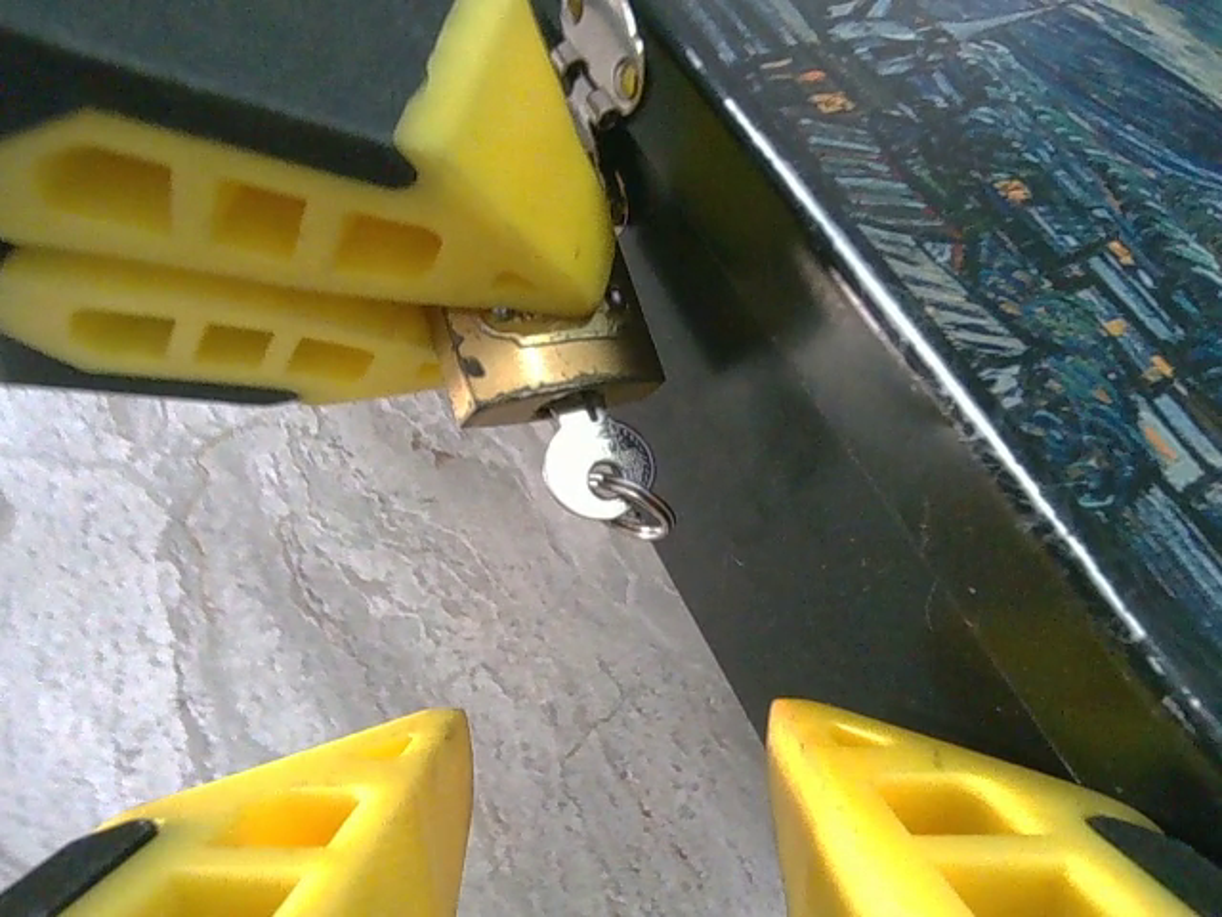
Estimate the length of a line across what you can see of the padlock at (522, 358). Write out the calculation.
Actual size ≈ 2.9 cm
Edge pixels: (446, 383), (644, 320)
Apparent size = √((644 - 446)² + (383 - 320)²) = 208 px
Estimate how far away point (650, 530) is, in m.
0.10
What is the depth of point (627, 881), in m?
0.15
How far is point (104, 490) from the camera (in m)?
0.17
